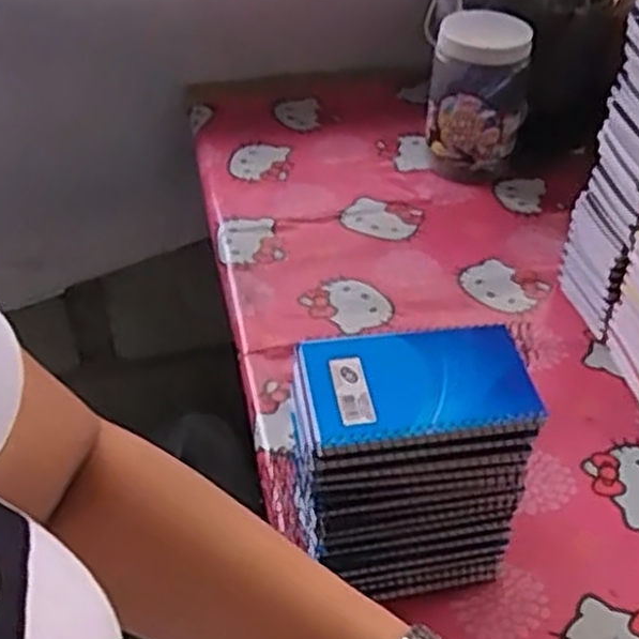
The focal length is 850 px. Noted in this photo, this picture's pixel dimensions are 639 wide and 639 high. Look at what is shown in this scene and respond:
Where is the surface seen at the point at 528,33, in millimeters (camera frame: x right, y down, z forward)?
(216, -293, 896)

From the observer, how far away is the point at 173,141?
1130 mm

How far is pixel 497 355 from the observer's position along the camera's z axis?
0.516 meters

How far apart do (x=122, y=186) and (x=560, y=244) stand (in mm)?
574

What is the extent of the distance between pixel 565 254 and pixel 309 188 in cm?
28.9

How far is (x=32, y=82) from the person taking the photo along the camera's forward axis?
3.455 feet

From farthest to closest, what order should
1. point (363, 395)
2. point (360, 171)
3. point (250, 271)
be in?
point (360, 171) > point (250, 271) > point (363, 395)

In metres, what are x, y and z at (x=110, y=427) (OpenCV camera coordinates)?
(-0.107, 0.056, 0.434)

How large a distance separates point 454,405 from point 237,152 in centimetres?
59.9

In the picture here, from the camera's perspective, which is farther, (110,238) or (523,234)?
(110,238)

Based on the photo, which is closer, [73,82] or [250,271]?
[250,271]

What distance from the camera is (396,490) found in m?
0.494

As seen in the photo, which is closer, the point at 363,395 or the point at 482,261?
the point at 363,395

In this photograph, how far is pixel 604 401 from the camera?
2.351 ft

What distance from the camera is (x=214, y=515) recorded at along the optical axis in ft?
1.378

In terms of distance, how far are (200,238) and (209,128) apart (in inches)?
8.19

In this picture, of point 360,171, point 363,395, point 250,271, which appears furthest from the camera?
point 360,171

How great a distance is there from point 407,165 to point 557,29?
213 mm

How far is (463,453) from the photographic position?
0.477 meters

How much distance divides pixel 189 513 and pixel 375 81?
0.812 m

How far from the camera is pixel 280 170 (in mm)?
980

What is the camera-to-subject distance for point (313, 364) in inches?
19.96

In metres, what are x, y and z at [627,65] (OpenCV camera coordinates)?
(0.243, -0.199, 0.678)
